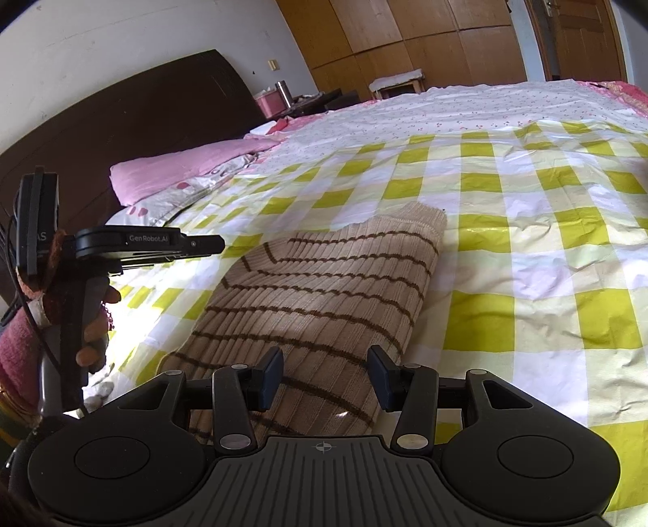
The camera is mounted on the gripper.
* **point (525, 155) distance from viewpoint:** 0.350 m
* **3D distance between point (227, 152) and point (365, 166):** 0.699 m
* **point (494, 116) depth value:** 0.554 m
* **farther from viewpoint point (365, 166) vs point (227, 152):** point (227, 152)
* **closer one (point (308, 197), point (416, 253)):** point (416, 253)
